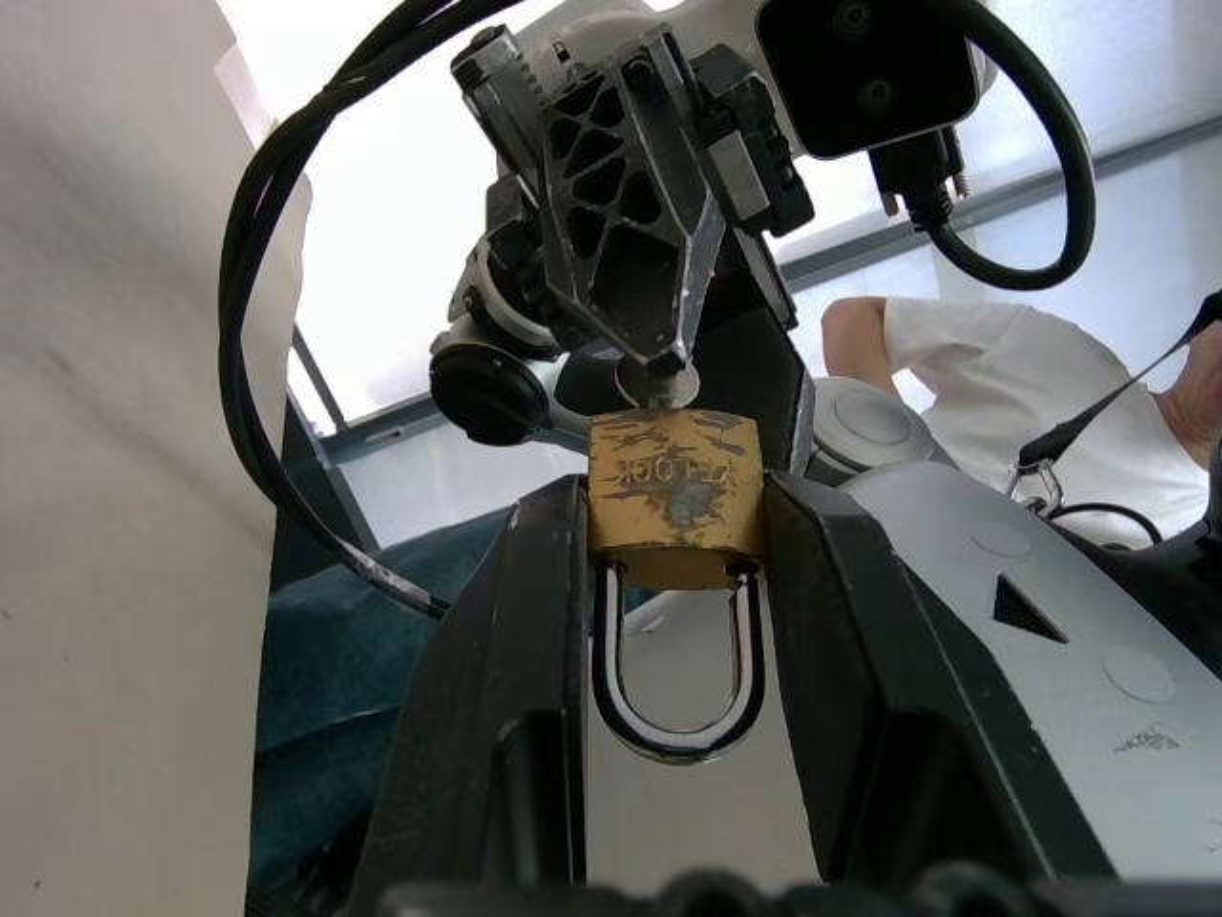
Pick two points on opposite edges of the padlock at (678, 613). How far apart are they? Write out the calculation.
True size: about 4.3 cm
Edge pixels: (674, 411), (681, 762)
Apparent size = sqrt((681 - 674)^2 + (762 - 411)^2) = 351 px
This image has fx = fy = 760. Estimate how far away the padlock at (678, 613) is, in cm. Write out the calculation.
Distance from the camera = focal length * true size / apparent size = 760 * 4.3 / 351 = 9.3 cm
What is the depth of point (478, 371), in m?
0.276
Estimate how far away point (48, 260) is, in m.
0.231
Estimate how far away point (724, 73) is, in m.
0.132
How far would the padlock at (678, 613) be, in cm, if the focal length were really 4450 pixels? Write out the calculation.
Distance from the camera = focal length * true size / apparent size = 4450 * 4.3 / 351 = 54.5 cm
